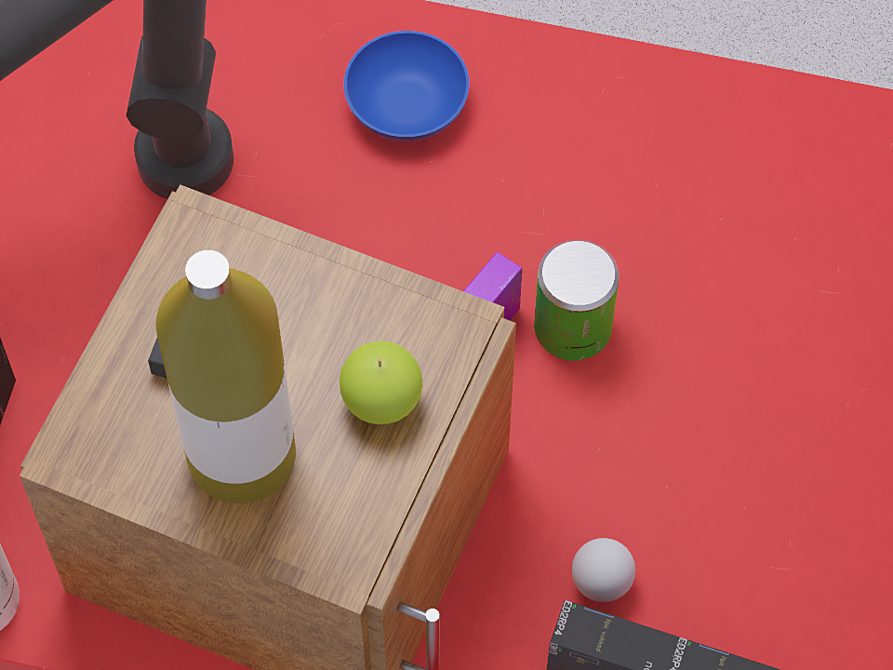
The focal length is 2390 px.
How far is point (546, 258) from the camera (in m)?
2.182
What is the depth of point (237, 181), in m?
2.345
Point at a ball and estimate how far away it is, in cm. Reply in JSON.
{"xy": [603, 569], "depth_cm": 210.4}
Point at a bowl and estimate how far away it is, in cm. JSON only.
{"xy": [406, 85], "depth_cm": 239.1}
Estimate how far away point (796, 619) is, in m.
2.141
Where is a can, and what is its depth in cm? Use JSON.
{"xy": [576, 300], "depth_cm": 216.2}
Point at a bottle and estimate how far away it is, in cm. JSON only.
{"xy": [227, 380], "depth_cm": 171.0}
